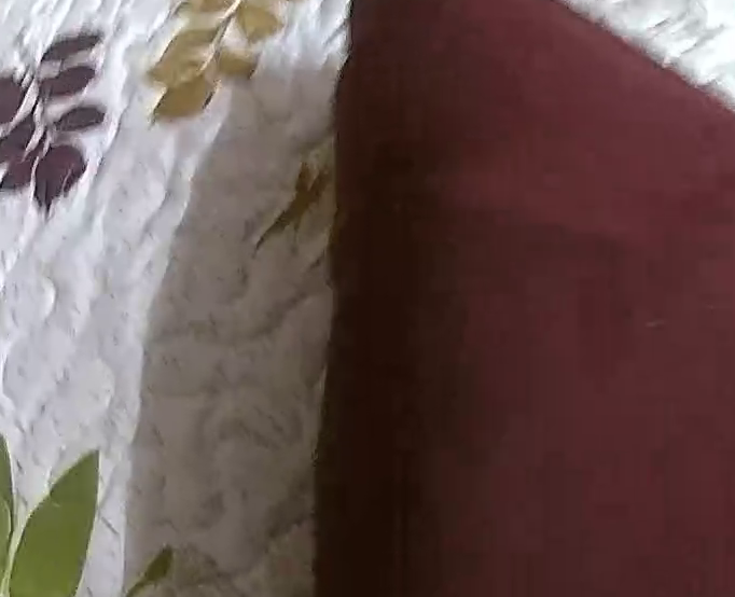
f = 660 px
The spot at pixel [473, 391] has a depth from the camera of 0.11 m.
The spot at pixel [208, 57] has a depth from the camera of 0.24 m.
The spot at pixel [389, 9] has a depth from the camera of 0.17 m.
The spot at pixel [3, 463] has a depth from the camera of 0.16 m.
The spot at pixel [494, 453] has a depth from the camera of 0.10 m.
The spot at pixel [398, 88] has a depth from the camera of 0.15 m.
